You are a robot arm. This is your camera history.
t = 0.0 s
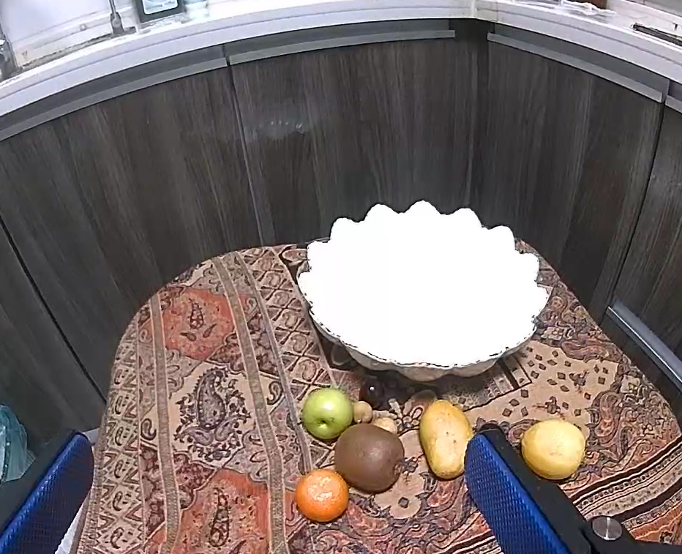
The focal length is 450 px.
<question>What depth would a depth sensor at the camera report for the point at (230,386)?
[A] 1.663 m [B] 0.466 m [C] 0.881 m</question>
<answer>B</answer>
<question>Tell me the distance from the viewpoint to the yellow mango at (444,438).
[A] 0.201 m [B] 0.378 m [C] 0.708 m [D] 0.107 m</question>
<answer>B</answer>
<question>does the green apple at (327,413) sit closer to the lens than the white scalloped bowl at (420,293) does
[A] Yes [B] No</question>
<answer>A</answer>
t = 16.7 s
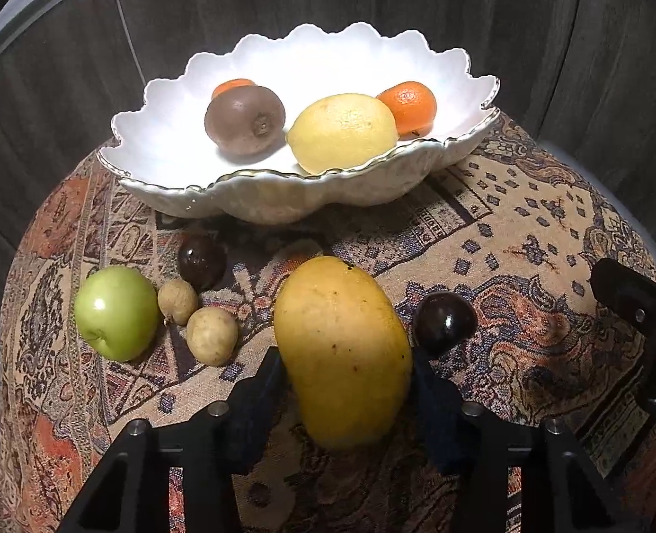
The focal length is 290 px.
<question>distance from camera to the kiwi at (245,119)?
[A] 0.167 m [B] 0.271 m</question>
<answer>A</answer>
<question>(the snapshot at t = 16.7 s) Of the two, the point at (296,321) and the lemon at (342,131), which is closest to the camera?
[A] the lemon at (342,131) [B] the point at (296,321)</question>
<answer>B</answer>
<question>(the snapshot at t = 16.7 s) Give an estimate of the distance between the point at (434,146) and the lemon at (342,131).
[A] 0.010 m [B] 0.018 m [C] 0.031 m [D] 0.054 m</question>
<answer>D</answer>
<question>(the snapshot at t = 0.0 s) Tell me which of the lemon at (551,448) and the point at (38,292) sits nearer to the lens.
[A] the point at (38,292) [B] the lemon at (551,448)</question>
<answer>B</answer>
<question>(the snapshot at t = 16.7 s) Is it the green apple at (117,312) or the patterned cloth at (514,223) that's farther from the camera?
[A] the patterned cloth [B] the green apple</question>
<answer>A</answer>
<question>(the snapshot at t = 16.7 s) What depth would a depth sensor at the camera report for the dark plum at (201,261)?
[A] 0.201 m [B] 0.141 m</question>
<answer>B</answer>
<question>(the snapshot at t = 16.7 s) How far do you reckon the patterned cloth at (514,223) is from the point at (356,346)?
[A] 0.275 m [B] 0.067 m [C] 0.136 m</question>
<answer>C</answer>
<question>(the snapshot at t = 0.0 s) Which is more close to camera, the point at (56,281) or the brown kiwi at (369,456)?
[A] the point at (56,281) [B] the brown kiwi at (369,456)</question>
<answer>B</answer>
